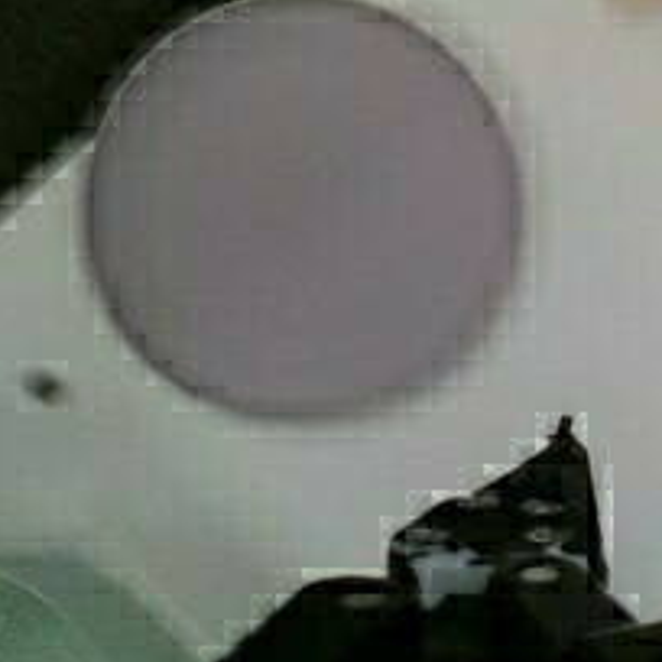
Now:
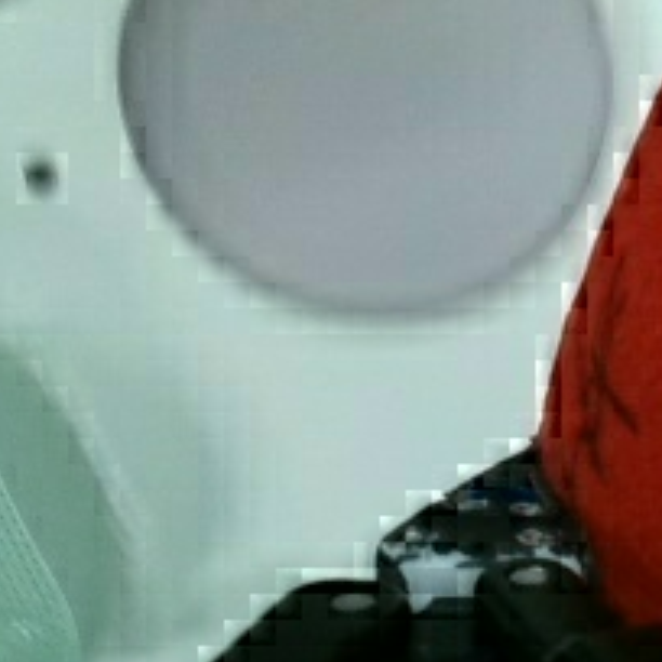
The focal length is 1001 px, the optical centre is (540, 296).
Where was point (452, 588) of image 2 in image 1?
moved
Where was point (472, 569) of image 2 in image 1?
moved
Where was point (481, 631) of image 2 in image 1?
on the gripper
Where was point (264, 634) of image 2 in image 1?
on the gripper
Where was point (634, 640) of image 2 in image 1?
on the gripper
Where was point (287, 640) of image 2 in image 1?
on the gripper
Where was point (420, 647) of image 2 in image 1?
on the gripper
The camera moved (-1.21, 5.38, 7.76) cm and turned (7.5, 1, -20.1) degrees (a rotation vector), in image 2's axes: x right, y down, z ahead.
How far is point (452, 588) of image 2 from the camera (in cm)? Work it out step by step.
In image 1: it moved, so can't triangulate
Depth by eye ≈ 10.7 cm
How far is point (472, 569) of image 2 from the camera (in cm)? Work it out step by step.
In image 1: it moved, so can't triangulate
Depth by eye ≈ 10.8 cm
